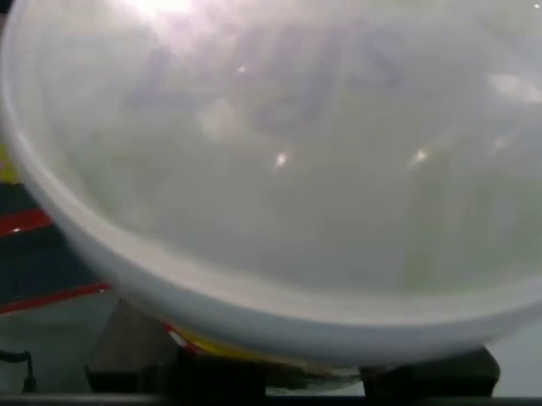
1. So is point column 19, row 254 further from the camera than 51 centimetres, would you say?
Yes.
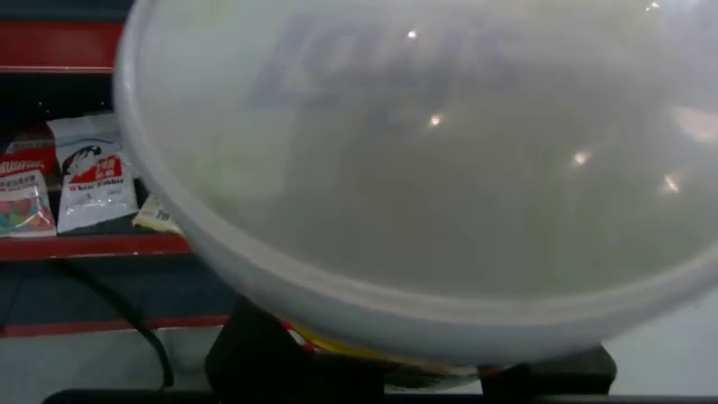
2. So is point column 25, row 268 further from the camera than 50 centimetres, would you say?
Yes.
